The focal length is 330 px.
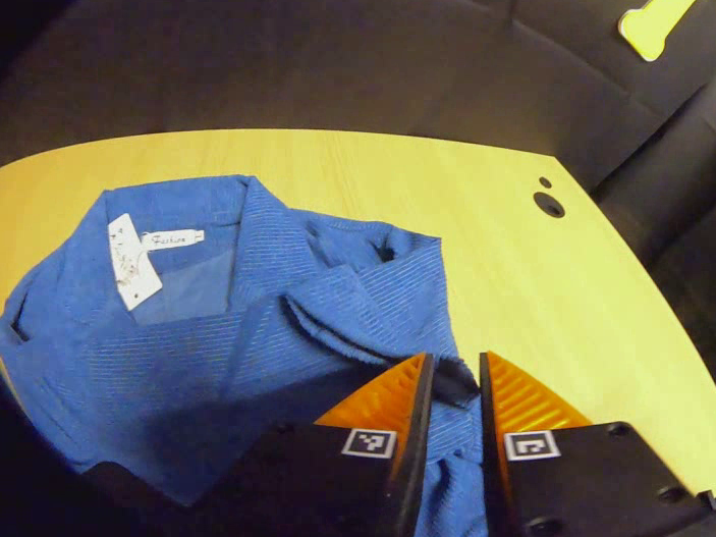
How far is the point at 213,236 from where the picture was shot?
0.834 feet

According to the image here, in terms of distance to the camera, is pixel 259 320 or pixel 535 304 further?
pixel 535 304

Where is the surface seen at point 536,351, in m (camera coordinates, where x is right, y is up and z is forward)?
(0.146, -0.084, 0.239)

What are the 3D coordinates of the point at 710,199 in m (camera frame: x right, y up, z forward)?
(0.754, 0.168, 0.379)

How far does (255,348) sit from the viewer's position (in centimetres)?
19.8

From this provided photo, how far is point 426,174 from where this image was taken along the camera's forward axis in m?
0.352

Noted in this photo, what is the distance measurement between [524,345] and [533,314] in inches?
1.60

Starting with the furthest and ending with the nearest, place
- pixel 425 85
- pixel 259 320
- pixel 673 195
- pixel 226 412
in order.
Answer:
pixel 673 195, pixel 425 85, pixel 259 320, pixel 226 412

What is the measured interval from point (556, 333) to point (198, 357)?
29.3 cm

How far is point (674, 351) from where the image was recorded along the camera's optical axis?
0.260 m

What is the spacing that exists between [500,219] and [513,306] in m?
0.126

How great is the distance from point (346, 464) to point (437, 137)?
0.417 meters

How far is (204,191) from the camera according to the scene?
0.258 metres

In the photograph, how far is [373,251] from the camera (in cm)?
27.0

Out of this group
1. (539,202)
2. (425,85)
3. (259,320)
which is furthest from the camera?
(539,202)

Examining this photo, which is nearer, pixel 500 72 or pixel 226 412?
pixel 226 412

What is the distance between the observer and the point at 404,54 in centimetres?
25.9

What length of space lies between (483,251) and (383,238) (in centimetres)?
10.5

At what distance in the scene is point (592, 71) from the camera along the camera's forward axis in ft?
0.876

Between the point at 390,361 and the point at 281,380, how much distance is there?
2.78 inches

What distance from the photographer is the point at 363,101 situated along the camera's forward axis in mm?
312

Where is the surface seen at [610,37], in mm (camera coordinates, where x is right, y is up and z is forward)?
(276, 327, 206)

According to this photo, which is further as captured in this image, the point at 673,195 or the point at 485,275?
the point at 673,195
